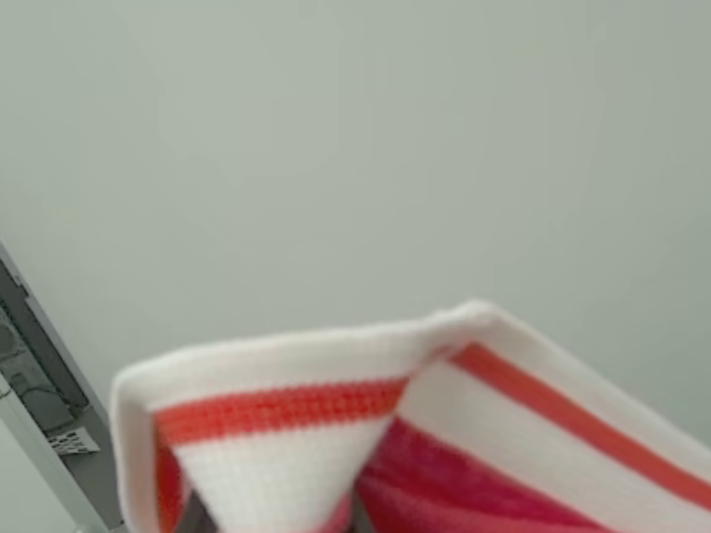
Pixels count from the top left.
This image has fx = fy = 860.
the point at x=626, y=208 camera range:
25.6 inches
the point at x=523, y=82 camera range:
25.4 inches
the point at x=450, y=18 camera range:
25.6 inches
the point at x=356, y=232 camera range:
30.7 inches
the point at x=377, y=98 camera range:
27.9 inches
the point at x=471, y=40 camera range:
25.6 inches
